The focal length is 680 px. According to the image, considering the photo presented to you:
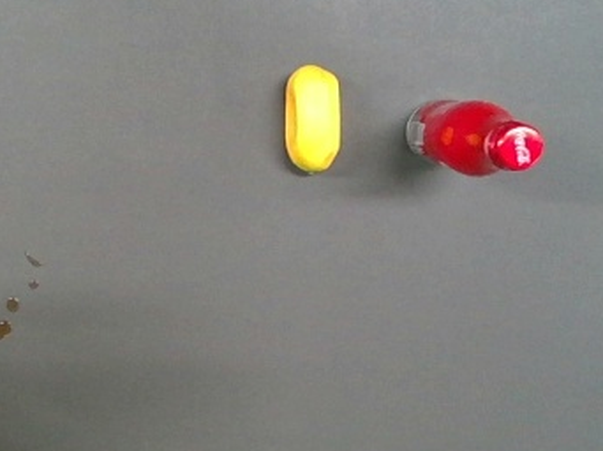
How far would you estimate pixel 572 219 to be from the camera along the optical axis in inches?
23.69

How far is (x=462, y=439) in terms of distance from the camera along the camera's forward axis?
2.067ft

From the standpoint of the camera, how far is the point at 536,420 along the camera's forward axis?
633 millimetres

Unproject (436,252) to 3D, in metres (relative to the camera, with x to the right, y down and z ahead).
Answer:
(0.114, 0.024, 0.597)

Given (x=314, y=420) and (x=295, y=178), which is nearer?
(x=295, y=178)

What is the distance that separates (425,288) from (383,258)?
1.82 inches

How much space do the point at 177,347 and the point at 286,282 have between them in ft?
0.37

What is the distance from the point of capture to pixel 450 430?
2.059ft

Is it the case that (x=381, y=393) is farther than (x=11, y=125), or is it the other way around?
(x=381, y=393)

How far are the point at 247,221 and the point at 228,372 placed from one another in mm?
138

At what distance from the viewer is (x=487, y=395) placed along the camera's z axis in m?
0.62

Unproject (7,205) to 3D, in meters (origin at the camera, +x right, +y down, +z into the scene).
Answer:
(-0.250, -0.017, 0.556)

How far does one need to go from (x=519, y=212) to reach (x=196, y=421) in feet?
1.10

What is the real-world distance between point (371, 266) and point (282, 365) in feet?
0.38

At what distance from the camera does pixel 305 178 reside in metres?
0.57

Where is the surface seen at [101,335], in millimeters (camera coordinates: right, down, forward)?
(-177, 97, 583)

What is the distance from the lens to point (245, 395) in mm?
604

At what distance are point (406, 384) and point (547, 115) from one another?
25.9cm

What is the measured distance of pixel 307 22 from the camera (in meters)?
0.55

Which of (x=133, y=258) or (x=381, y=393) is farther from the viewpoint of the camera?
(x=381, y=393)

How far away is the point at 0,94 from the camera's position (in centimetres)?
54.0
